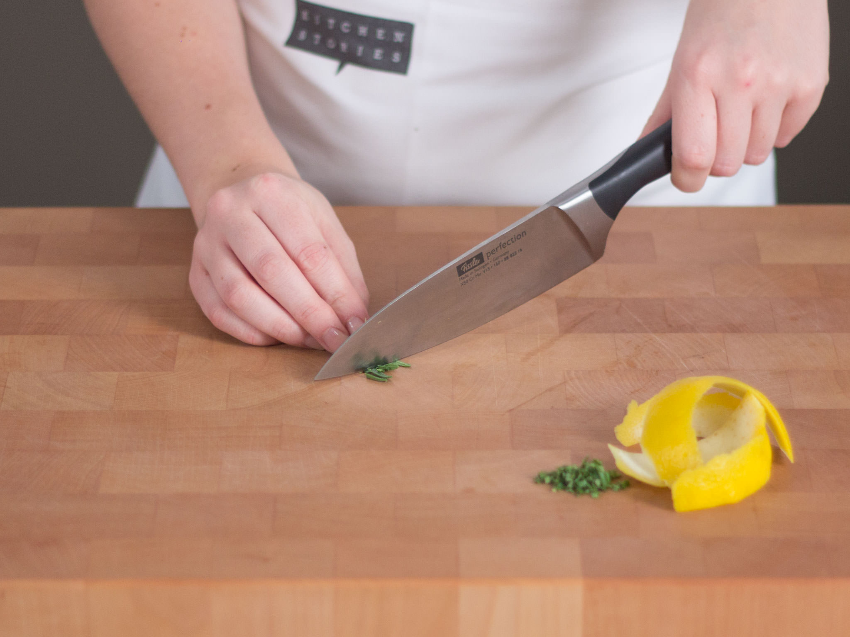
<question>how long is the pile of minced herb at [583, 478]
In inches, please.</question>
<answer>1.9in</answer>
<question>Can you tell how far the chef knife at [506, 263] is from the camera? In inches, please.</question>
<answer>28.3in</answer>
<question>Checking: how far is the pile of minced herb at [583, 478] from my camera right now? In inches, please.</question>
<answer>25.7in</answer>
<question>Let's figure out how wide the lemon peel at [702, 441] is. In inches, please.</question>
<answer>2.6in</answer>
<question>How wide is the chef knife at [506, 263], so I know how far to open the claw? In inches, please.</question>
<answer>1.5in</answer>
